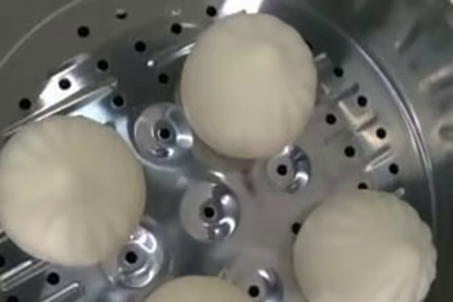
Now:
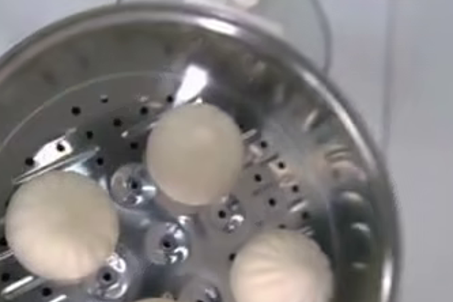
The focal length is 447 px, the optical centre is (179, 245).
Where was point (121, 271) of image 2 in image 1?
[150, 250]
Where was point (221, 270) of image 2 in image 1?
[280, 245]
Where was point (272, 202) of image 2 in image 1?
[350, 152]
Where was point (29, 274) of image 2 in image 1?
[27, 256]
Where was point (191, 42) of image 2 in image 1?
out of view
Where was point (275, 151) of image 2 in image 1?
[354, 82]
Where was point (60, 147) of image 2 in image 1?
[64, 83]
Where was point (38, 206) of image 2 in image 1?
[34, 165]
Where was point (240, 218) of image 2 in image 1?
[304, 175]
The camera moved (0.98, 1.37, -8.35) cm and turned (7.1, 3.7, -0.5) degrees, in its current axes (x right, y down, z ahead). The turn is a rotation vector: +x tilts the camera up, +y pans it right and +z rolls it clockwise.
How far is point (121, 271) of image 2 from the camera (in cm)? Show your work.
Same point in image 1: (150, 250)
Lens distortion: small
With the camera's turn undone = (150, 250) rotated by (-7.1, -3.7, 0.5) degrees = (120, 306)
Parallax in y = 306 - 271 = 35 px
Pixels from centre = 306 - 245 = 61 px
Depth = (focal length * move down - pixels from centre * move ahead) / parallax = (447 * 1.37 - 61 * (-8.35)) / 35 = (612.39 - (-509.35)) / 35 = 1121.74 / 35 = 32.0 cm
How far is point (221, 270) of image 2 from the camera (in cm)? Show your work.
Same point in image 1: (280, 245)
Lens distortion: small
With the camera's turn undone = (280, 245) rotated by (-7.1, -3.7, 0.5) degrees = (250, 301)
Parallax in y = 301 - 270 = 31 px
Pixels from centre = 301 - 245 = 56 px
Depth = (focal length * move down - pixels from centre * move ahead) / parallax = (447 * 1.37 - 56 * (-8.35)) / 31 = (612.39 - (-467.6)) / 31 = 1079.99 / 31 = 34.8 cm
